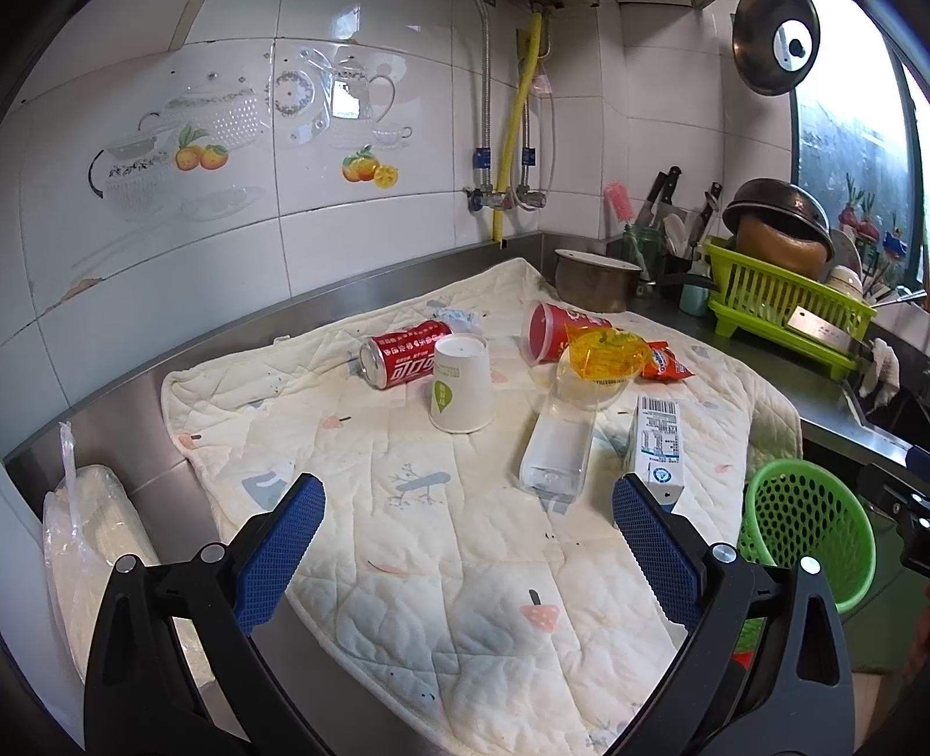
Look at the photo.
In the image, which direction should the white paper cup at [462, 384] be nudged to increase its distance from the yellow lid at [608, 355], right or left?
left
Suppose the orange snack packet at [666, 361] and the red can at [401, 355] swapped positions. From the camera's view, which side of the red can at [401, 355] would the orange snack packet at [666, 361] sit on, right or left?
left
